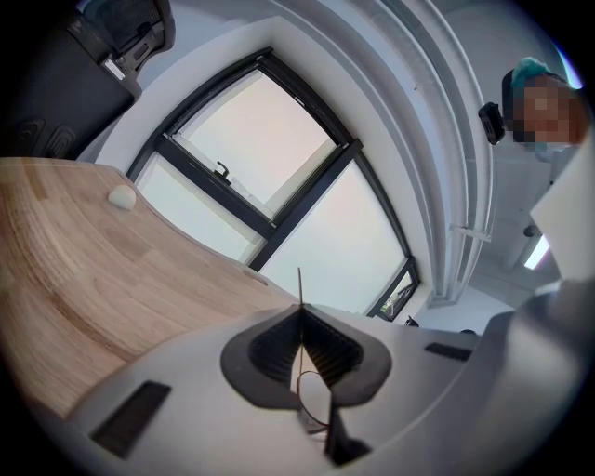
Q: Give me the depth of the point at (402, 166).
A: 0.742 metres
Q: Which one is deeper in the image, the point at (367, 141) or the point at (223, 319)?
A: the point at (367, 141)
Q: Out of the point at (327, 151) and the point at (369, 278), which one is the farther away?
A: the point at (369, 278)
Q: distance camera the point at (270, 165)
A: 0.756 metres
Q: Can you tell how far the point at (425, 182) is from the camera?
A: 0.875 metres
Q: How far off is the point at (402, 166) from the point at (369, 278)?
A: 1.109 metres
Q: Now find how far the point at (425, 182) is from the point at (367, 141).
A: 0.613 metres
